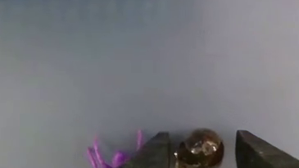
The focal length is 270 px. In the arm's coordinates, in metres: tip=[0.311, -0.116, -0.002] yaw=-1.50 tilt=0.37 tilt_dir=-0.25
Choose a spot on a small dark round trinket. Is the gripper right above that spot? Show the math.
Small dark round trinket: pixel (198, 152)
Spot straight below the gripper: (201, 148)
Gap right in the picture: about -0.003 m
Gap up in the picture: about 0.000 m
Picture right, in the arm's axes = (cos(yaw), sin(yaw)) = (cos(-1.50), sin(-1.50)) = (0.071, -0.997)
Picture up, in the arm's axes = (-sin(yaw), cos(yaw)) = (0.997, 0.071)
Move = gap right * picture right + gap up * picture up = -0.003 * (0.071, -0.997) + 0.000 * (0.997, 0.071) = (0.000, 0.003) m
Goal = tip + move = (0.311, -0.116) + (0.000, 0.003) = (0.311, -0.113) m
Distance to move = sqrt(0.000^2 + 0.003^2) = 0.003 m
Lined up (within 0.02 m)? 0.003 < 0.02, so yes
